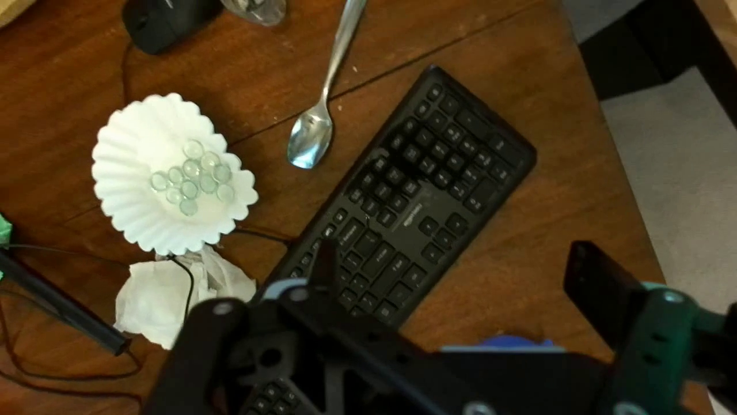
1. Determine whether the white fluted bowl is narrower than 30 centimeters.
Yes
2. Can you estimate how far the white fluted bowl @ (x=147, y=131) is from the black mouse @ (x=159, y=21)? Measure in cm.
About 10.5 centimeters
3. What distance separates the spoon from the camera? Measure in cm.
About 40.9 centimeters
